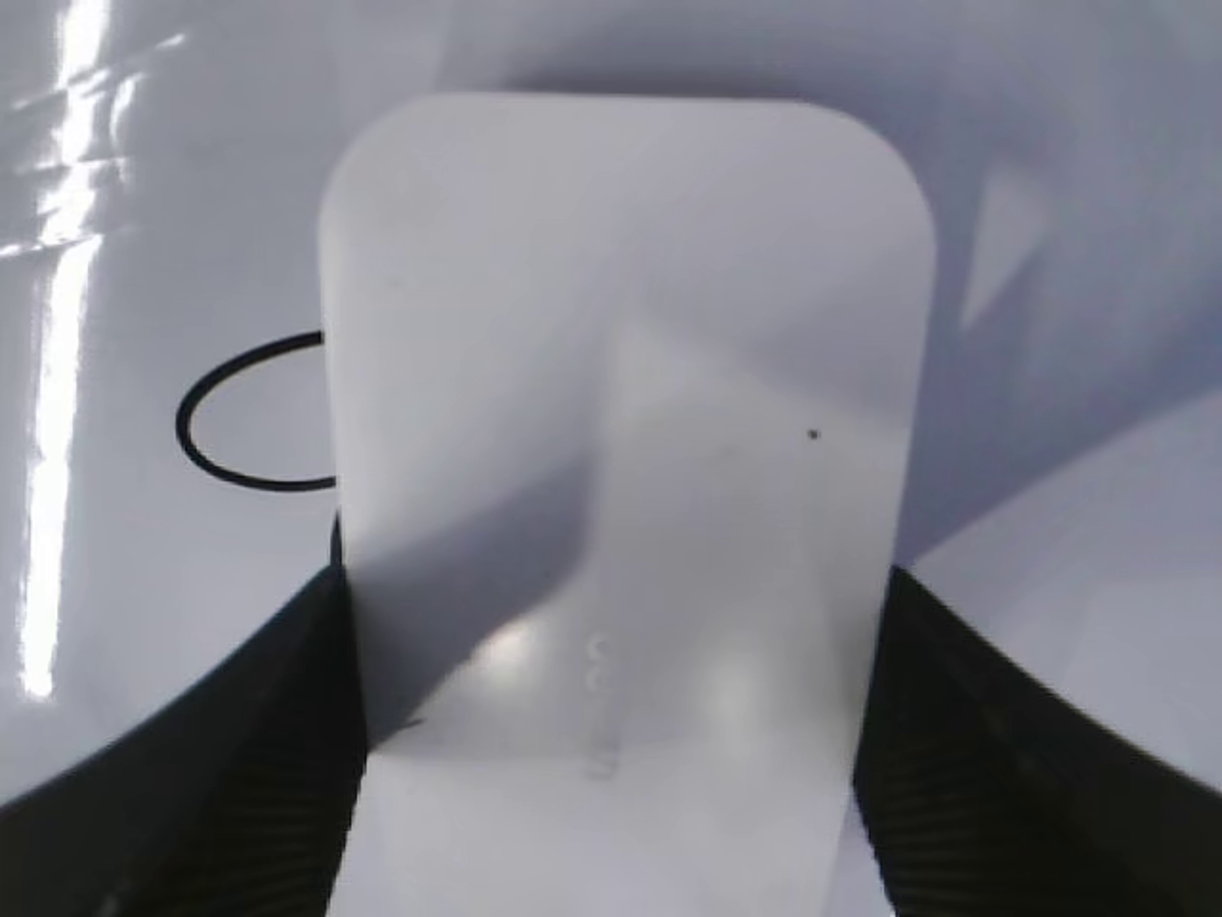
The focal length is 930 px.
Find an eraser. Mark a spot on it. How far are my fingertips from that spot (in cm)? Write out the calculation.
Where the fingertips would meet: pixel (606, 620), depth: about 12.1 cm
Eraser: pixel (621, 440), depth: about 10.4 cm
Ahead = object depth - fingertip depth = 10.4 - 12.1 = -1.7 cm
Right of the fingertips: about 0.2 cm
Down from the fingertips: about -2.4 cm
Distance = sqrt(ahead^2 + right^2 + down^2) = sqrt((-1.7)^2 + 0.2^2 + (-2.4)^2) = 2.9 cm
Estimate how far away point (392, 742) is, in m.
0.118
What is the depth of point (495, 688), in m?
0.115
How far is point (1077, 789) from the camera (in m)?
0.071
